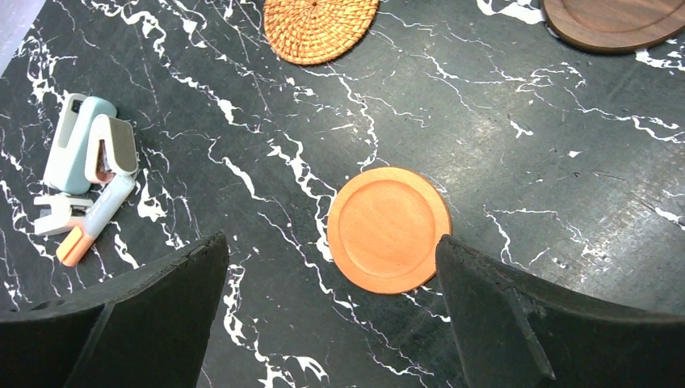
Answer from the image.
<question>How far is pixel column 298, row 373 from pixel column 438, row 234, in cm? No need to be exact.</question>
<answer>15 centimetres</answer>
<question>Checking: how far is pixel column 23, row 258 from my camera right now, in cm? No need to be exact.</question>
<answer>40 centimetres</answer>
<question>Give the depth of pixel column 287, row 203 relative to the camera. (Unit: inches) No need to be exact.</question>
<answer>11 inches</answer>
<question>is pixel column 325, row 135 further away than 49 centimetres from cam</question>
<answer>nope</answer>
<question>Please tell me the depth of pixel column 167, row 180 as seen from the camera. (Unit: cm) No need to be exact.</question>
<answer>34 centimetres</answer>
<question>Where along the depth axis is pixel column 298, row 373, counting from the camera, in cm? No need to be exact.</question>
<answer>27 centimetres</answer>
